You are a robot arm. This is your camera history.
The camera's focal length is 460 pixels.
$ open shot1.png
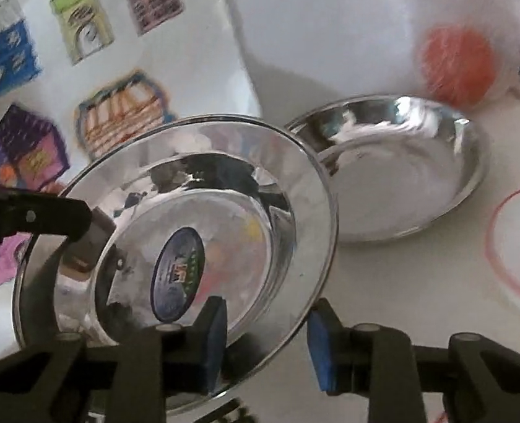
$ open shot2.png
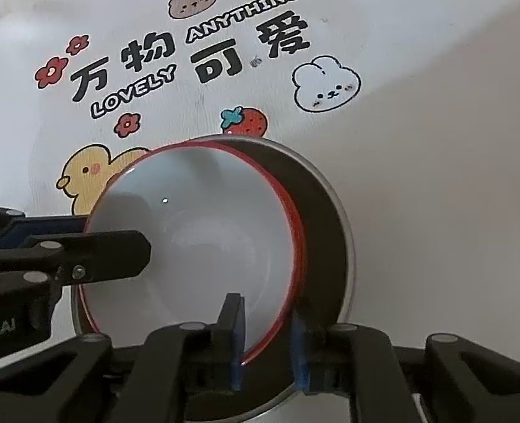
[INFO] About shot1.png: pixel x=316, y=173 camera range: 7.1 inches
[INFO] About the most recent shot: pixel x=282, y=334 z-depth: 5.6 inches
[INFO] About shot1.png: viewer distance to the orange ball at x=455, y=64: 12.8 inches
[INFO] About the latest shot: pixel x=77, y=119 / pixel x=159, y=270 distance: 7.0 inches
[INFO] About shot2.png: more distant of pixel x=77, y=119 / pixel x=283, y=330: Pixel x=77, y=119
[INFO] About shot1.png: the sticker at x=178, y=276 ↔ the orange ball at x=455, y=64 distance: 10.8 inches
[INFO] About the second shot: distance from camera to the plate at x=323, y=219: 6.1 inches
